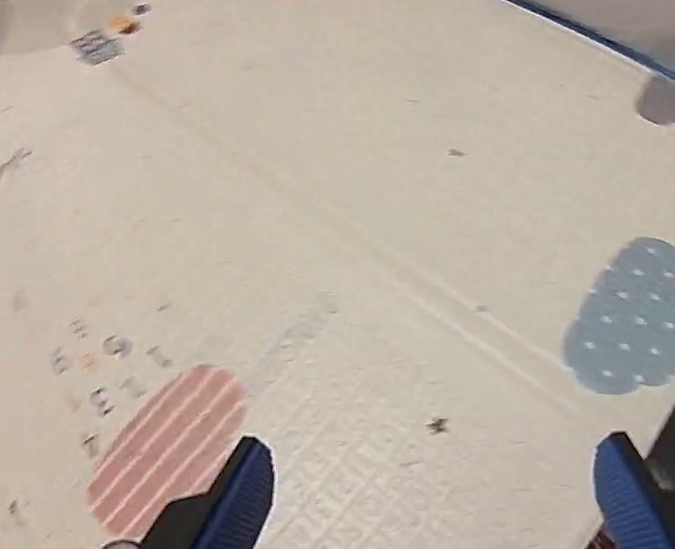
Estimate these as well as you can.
**Distance of pixel (x=472, y=289) from camera < 30 inches? Reply YES or NO.**
YES.

**Is it pixel (x=186, y=5) or pixel (x=216, y=510) that's farther from the camera?**
pixel (x=186, y=5)

**Please report the distance between the lens and pixel (x=284, y=252). Use inches.**
18.9

**whether pixel (x=204, y=428) is farther from the viewer than pixel (x=157, y=104)
Reply YES or NO.**
NO.

**Give me the range from the camera to pixel (x=146, y=269). Use inches.**
19.4

**Roughly how far is pixel (x=472, y=289) from pixel (x=284, y=252) in the actual scene? Use inches.**
6.4

**distance pixel (x=216, y=510) and pixel (x=146, y=269)
Use inches.**
16.9

